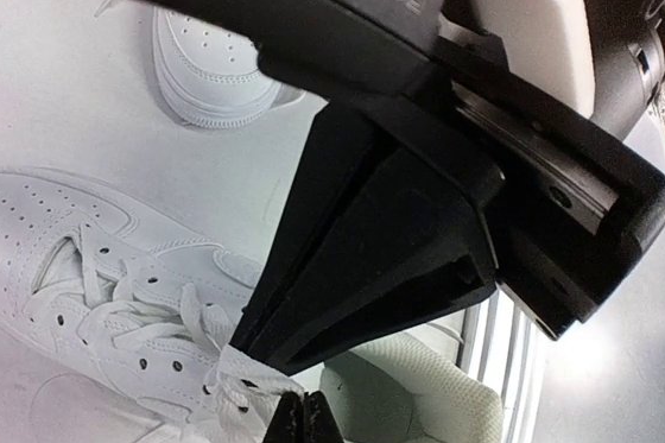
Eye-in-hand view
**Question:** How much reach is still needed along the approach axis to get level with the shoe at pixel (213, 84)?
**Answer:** Around 16.6 cm

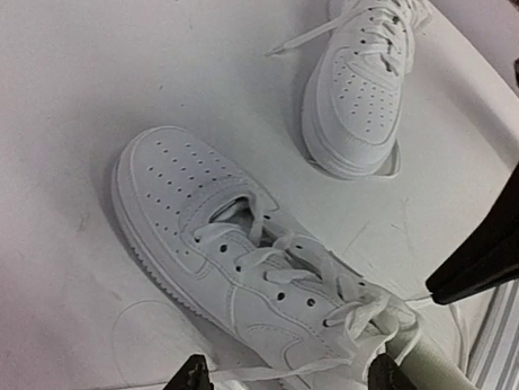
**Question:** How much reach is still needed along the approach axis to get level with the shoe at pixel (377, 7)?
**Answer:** Around 29.3 cm

